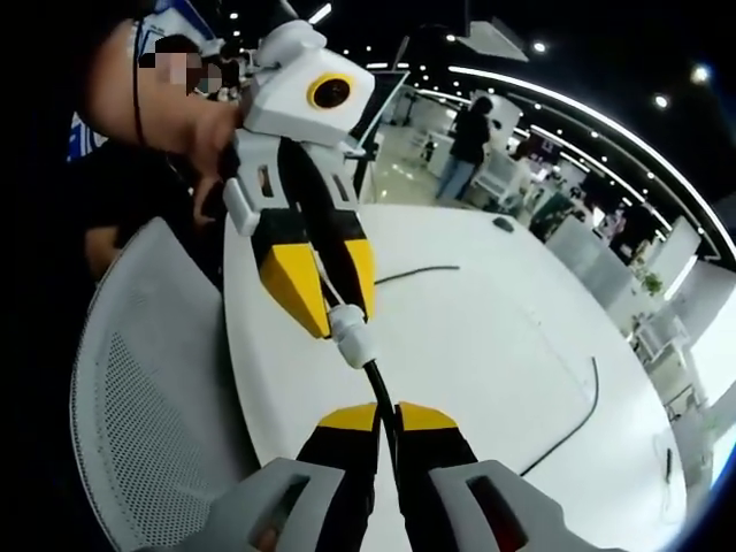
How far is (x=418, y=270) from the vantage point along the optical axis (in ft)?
1.642

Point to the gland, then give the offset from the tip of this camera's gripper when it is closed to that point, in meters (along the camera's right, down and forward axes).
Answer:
[349, 331], offset (-0.018, -0.040, -0.012)

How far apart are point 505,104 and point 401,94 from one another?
7.902ft

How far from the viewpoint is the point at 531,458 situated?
0.245m

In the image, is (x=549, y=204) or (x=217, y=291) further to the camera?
(x=549, y=204)

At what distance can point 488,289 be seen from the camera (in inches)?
20.85

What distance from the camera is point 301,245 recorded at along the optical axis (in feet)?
0.376

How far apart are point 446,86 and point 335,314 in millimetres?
6407

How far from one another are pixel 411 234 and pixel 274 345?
437mm

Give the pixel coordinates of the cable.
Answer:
(377, 380)

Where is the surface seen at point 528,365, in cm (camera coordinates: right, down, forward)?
(28.8, 15.3, 38.6)

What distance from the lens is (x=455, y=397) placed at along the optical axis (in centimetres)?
30.8

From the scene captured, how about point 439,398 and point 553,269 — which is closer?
point 439,398

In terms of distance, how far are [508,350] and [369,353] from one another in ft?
1.296

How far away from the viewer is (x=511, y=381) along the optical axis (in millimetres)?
350

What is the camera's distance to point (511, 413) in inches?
11.90

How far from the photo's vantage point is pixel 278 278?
0.363 feet

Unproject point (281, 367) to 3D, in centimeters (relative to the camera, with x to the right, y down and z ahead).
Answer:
(-12.2, 10.3, 27.6)

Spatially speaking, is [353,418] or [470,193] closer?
[353,418]
